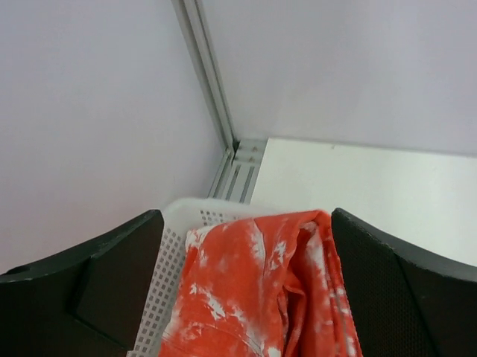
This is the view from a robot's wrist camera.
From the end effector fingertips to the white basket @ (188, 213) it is 31.7 centimeters.
